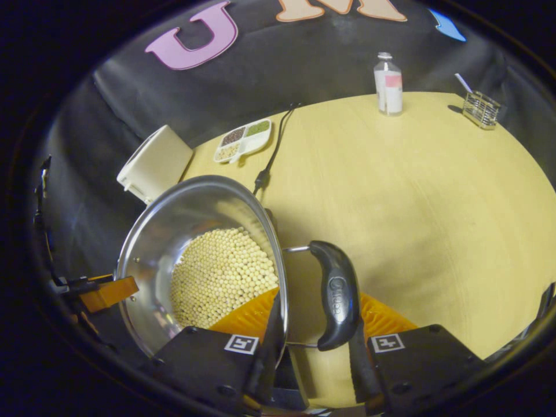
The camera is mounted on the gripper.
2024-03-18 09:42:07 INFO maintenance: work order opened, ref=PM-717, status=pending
<question>Camera distance of the spot at [384, 291] (inches)? Just the number.</question>
<answer>6.0</answer>
<question>How much more distant from the viewpoint is the pot seen at [171, 226] than the spot at [284, 330] (inches)? Just the number.</question>
<answer>5.8</answer>
<question>What's the difference between how far the spot at [394, 206] is and how far the spot at [352, 324] is from the camera (inches)? Just the number.</question>
<answer>5.1</answer>
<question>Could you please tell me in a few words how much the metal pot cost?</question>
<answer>Can't tell from the photo</answer>
<question>Depth estimate for the small bottle seen at [388, 84], please. (Unit: inches) Just the number.</question>
<answer>10.0</answer>
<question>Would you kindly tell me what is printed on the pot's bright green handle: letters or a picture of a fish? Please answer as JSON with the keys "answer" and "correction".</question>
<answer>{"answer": null, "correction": "The pot's handle is black, not bright green."}</answer>
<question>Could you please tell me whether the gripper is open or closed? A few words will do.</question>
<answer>Open, jaws apart</answer>
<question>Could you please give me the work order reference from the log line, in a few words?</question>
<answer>PM-717</answer>
